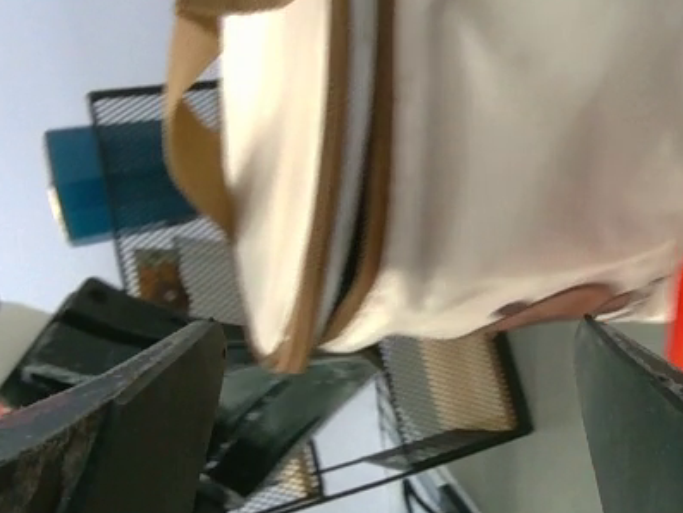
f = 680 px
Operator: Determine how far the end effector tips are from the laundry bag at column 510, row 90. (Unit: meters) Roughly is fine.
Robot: Estimated at 0.07 meters.
